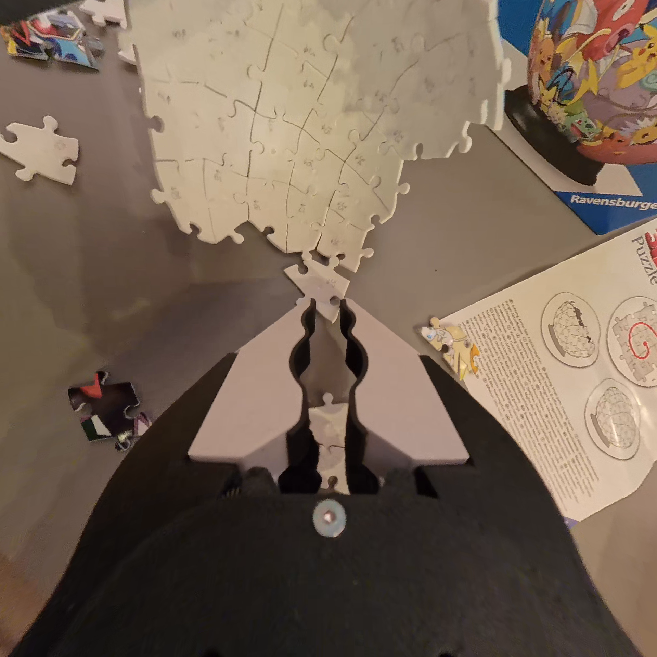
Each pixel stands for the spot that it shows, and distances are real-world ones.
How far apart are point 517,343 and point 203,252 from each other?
19.9 cm

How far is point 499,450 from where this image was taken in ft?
0.215

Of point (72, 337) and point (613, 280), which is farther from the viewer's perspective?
point (613, 280)

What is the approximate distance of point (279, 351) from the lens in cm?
9.5

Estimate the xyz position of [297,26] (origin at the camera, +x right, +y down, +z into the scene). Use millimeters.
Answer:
(-12, -114, 104)

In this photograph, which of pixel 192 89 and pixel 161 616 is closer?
pixel 161 616

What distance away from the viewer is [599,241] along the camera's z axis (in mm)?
200

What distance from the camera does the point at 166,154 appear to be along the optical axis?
11.7 cm

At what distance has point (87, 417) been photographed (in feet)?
0.421

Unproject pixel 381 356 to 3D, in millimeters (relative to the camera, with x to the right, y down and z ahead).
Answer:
(18, 10, 94)

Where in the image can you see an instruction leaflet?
(568, 391)

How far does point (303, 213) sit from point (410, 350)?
3.95 inches

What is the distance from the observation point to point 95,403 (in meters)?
0.130

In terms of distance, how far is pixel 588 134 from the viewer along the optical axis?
0.161 meters

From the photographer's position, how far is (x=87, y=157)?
0.144 m

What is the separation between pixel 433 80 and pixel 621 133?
0.136 m

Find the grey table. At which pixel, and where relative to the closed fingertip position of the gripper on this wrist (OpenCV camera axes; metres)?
[178, 320], offset (-0.079, 0.011, -0.008)

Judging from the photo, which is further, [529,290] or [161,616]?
[529,290]

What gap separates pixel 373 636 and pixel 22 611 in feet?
0.617
